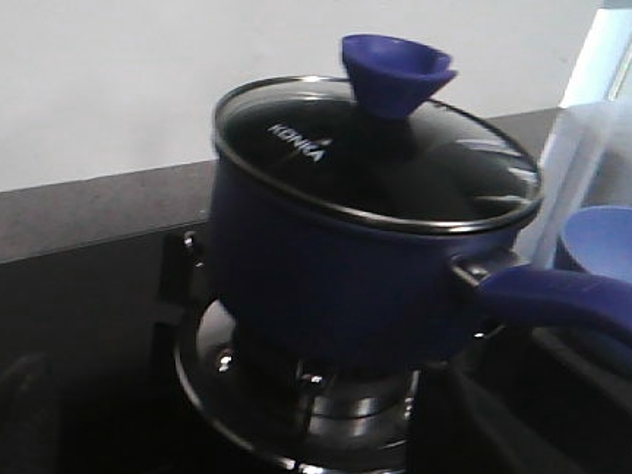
### Is the pot at (372, 205) left or right of the robot hand?
Right

### Side of the purple-blue lid knob at (394, 73) with respect to the end effector: left or right?
Right

### What depth does the camera see the pot at (372, 205) at in cm? Roughly is fine.
30 cm

